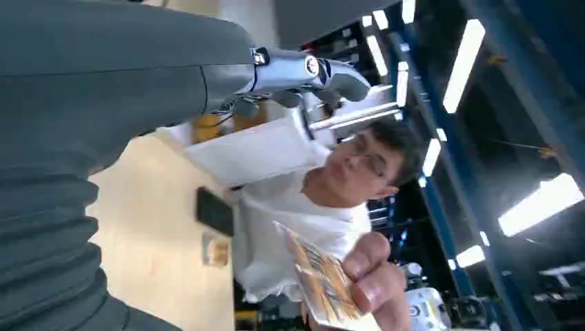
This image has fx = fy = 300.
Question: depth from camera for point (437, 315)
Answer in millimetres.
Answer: ~1446 millimetres

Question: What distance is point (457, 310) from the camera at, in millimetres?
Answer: ~1496 millimetres

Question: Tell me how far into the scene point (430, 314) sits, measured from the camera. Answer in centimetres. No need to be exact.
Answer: ~145 centimetres

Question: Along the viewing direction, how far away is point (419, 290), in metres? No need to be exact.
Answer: ~1.50 metres

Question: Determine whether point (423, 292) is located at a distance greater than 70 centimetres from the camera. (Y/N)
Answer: Y

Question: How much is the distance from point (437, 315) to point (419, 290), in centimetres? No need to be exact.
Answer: ~13 centimetres

